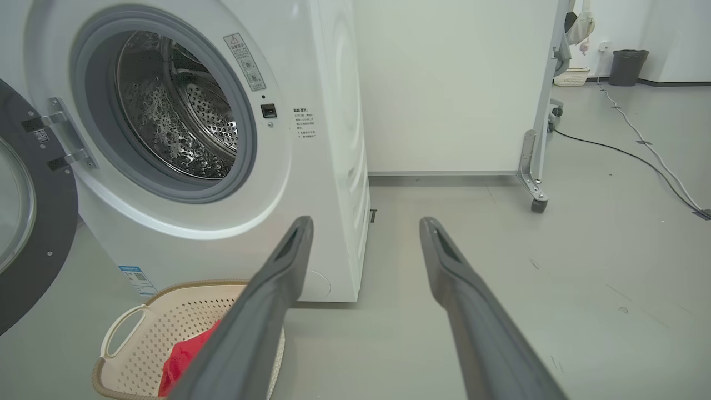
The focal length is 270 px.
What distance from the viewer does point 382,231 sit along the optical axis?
859 mm

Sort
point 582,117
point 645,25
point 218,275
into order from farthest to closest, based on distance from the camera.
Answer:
point 645,25
point 582,117
point 218,275

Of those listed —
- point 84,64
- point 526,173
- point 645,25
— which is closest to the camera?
point 84,64

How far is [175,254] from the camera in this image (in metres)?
0.58

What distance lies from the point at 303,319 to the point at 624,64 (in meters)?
3.21

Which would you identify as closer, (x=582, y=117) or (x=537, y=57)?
(x=537, y=57)

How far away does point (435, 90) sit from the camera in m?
0.86

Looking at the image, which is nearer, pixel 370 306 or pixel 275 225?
pixel 275 225

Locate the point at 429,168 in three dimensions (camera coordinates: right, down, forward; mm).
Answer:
(285, -114, 1019)

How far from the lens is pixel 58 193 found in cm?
43.4

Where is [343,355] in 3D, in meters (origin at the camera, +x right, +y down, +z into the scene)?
(-0.020, 0.303, 0.527)

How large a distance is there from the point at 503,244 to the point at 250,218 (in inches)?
26.19

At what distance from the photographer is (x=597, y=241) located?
72.3 centimetres

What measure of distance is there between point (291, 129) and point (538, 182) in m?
0.99

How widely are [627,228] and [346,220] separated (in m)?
0.84

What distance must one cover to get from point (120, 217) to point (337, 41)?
54.1 cm

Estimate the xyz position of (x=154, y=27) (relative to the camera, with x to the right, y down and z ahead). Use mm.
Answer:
(-269, -233, 357)

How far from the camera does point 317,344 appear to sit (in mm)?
555

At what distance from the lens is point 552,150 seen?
126.0cm

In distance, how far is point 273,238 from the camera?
0.52 metres

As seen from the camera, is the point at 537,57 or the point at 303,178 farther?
the point at 537,57

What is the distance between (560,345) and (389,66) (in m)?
0.82

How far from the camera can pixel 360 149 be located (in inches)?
27.51
